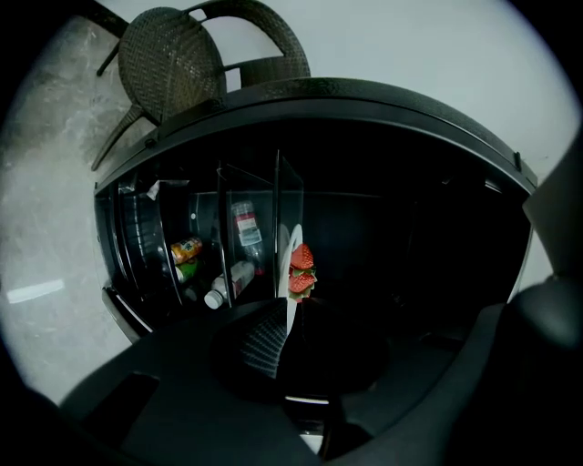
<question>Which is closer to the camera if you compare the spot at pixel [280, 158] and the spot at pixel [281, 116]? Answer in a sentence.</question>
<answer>Depth-wise, of the spot at pixel [280, 158] and the spot at pixel [281, 116], the nearer is the spot at pixel [281, 116].</answer>
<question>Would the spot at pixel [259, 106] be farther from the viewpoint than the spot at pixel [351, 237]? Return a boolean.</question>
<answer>False</answer>
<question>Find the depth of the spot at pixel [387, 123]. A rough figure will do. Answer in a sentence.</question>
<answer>The spot at pixel [387, 123] is at a depth of 6 centimeters.</answer>
